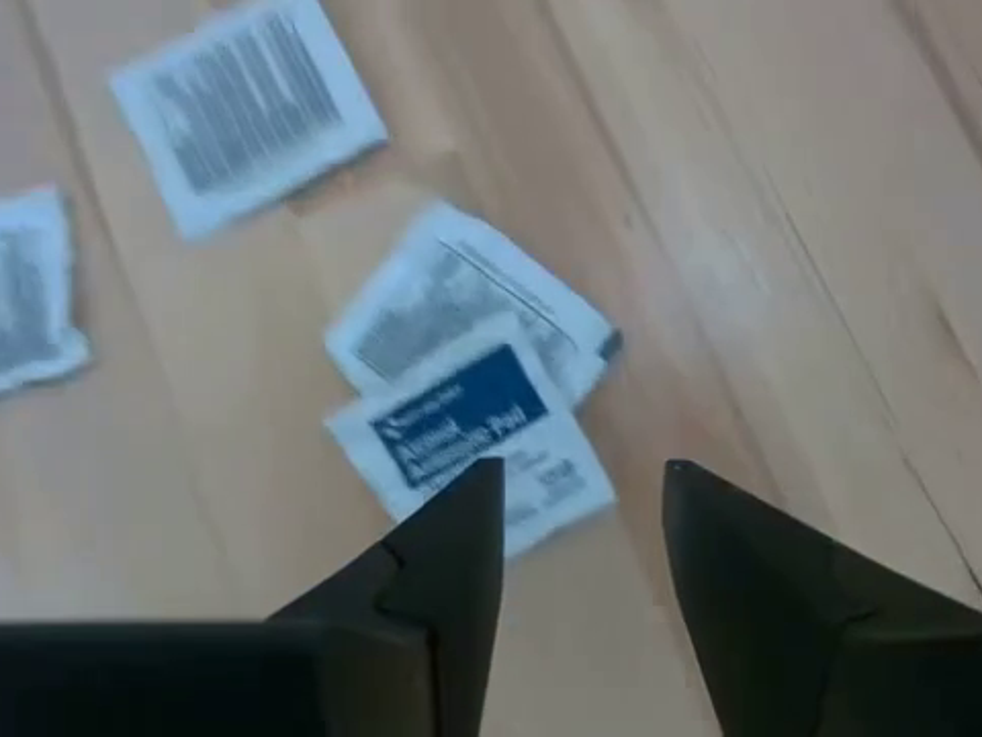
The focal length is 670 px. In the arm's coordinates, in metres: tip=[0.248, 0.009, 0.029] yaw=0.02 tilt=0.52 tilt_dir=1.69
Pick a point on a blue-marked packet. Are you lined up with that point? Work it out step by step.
Blue-marked packet: at (473, 408)
Spot straight below the gripper: (580, 482)
Offset right in the picture ≈ -0.024 m
Offset up in the picture ≈ 0.016 m
Picture right, in the arm's axes = (cos(yaw), sin(yaw)) = (cos(0.02), sin(0.02)) = (1.000, 0.020)
Picture up, in the arm's axes = (-sin(yaw), cos(yaw)) = (-0.020, 1.000)
Move = offset right · picture right + offset up · picture up = -0.024 · (1.000, 0.020) + 0.016 · (-0.020, 1.000) = (-0.024, 0.016) m
New position = tip + move = (0.248, 0.009) + (-0.024, 0.016) = (0.224, 0.025) m
Length of the move = √((-0.024)² + 0.016²) = 0.029 m
Lined up (within 0.02 m)? 0.029 ≥ 0.02, so no
